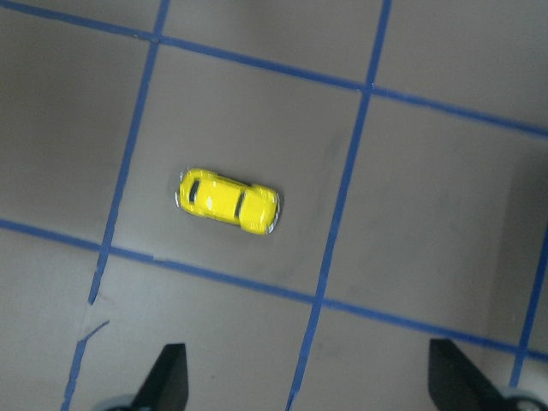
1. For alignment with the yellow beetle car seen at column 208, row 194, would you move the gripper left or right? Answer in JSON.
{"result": "left"}
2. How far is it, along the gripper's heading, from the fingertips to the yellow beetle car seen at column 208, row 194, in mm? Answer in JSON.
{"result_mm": 262}
